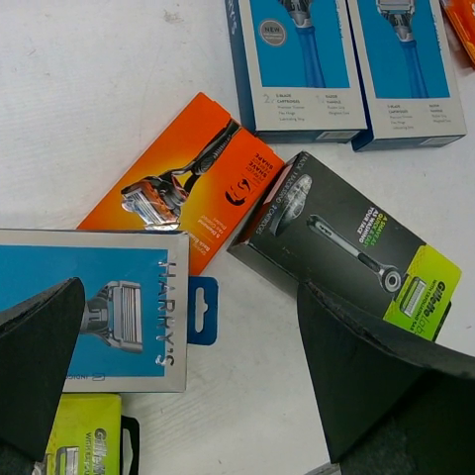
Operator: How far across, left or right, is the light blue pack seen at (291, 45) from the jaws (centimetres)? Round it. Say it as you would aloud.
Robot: Right: eight centimetres.
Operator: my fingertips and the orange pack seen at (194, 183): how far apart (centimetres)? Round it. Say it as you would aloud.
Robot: Nineteen centimetres.
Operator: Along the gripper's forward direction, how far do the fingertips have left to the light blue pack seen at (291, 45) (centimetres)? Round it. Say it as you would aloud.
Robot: Twenty-nine centimetres.
